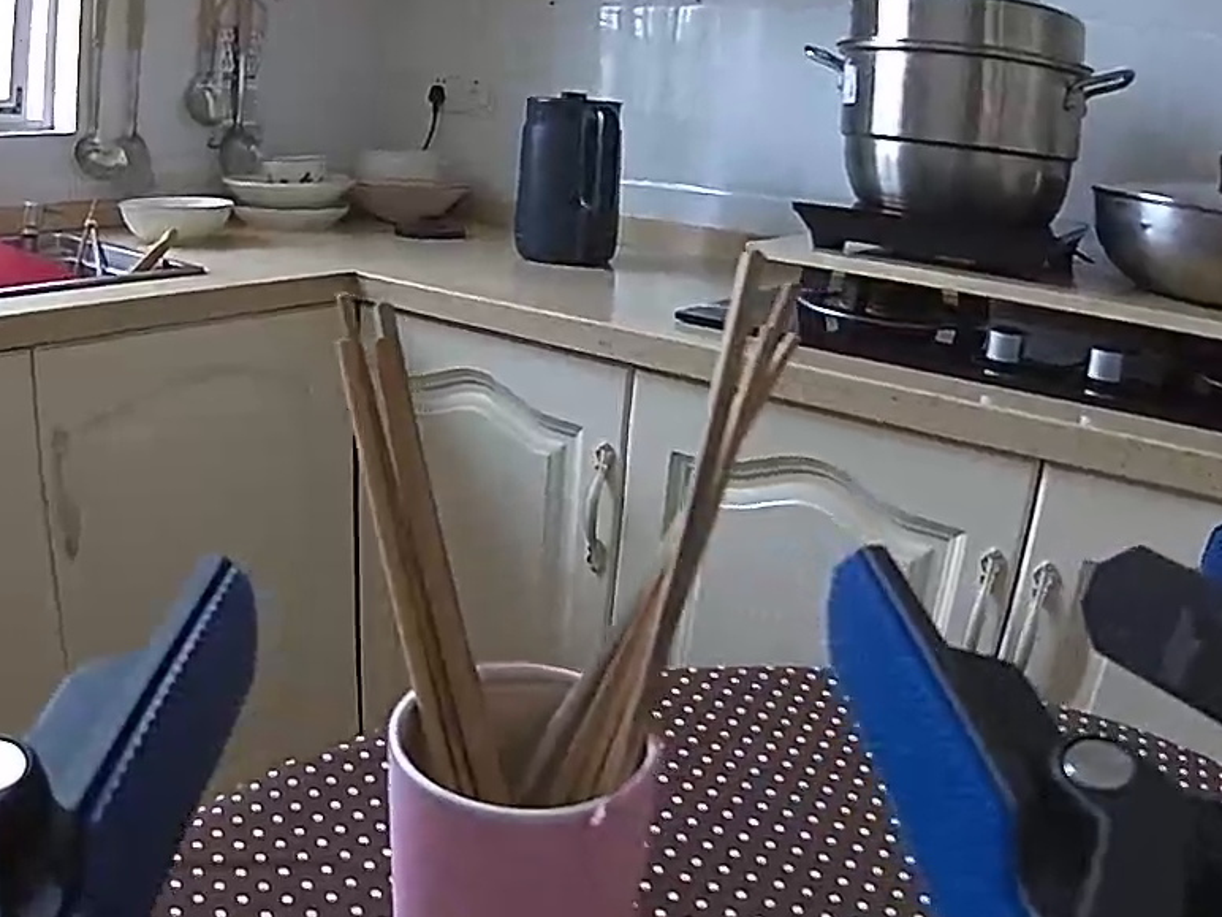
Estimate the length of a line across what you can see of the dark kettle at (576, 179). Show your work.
Physical size ≈ 14.0 cm
Edge pixels: (518, 175), (620, 183)
Apparent size = sqrt((620 - 518)^2 + (183 - 175)^2) = 102 px
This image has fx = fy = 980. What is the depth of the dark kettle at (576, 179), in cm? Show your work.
Distance from the camera = focal length * physical size / apparent size = 980 * 14.0 / 102 = 134.5 cm
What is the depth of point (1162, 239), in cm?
79.0
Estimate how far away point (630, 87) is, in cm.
160.5
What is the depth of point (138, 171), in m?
1.495
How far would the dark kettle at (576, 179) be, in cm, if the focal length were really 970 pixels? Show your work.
Distance from the camera = focal length * physical size / apparent size = 970 * 14.0 / 102 = 133.1 cm
